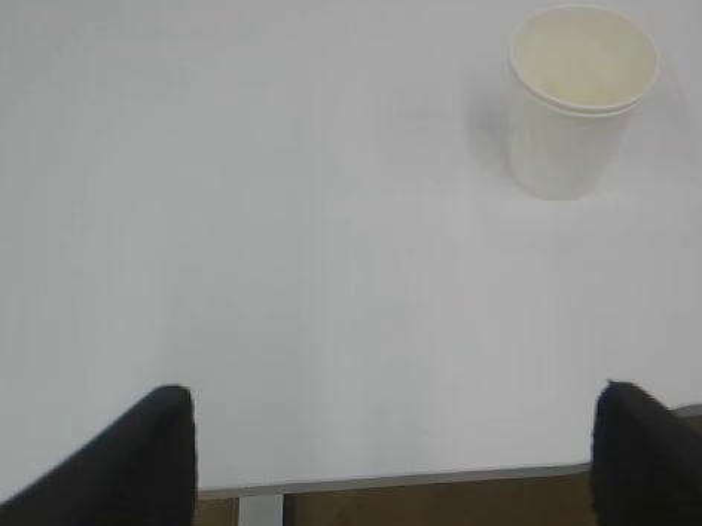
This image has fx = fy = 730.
### distance from camera to the surface at (449, 271) (inches)? Leave out the unit.
16.0

### distance from camera to the surface at (354, 135) (inches)? Leave out the unit.
18.2

### distance from camera to the surface at (650, 199) (inches)? Leave out the unit.
16.7

### distance from camera to the surface at (281, 320) (inches)? Leave out the unit.
15.6

### distance from camera to the surface at (540, 523) (inches)? Leave out the unit.
39.8

### distance from camera to the surface at (29, 450) (inches)? Leave out the unit.
14.6

### What distance is there between the surface at (301, 236) and the surface at (29, 450) (inches)? Leave out the unit.
6.9

